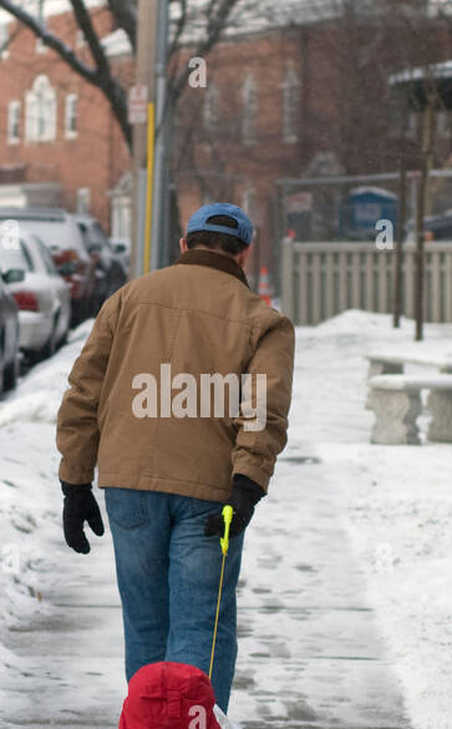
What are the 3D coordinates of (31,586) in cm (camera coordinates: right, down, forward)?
(-92, 105, 995)

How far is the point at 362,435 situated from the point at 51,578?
6.47 meters

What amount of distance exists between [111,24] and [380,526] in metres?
61.7

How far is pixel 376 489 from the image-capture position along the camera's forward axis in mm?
13203

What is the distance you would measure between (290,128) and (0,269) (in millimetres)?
42091

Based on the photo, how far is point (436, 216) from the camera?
3203cm

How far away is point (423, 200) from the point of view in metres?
25.0

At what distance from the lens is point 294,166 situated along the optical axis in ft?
205

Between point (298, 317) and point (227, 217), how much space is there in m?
23.4

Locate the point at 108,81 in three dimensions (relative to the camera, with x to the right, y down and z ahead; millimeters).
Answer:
(-1711, -4123, 30923)

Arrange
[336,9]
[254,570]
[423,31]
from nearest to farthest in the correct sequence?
[254,570], [423,31], [336,9]

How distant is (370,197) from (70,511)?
1050 inches

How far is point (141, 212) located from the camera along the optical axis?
18.7 meters

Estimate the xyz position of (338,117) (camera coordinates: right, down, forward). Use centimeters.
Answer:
(299, -657, 5657)

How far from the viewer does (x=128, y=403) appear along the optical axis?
599 cm

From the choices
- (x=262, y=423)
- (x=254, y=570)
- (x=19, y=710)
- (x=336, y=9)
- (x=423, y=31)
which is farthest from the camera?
(x=336, y=9)

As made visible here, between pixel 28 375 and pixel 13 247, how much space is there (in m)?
3.11

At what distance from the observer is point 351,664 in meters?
8.40

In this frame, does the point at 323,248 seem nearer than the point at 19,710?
No

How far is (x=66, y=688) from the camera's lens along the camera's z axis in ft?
26.1

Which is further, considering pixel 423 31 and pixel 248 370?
pixel 423 31

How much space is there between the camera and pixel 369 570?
413 inches

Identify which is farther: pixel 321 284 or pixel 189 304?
pixel 321 284
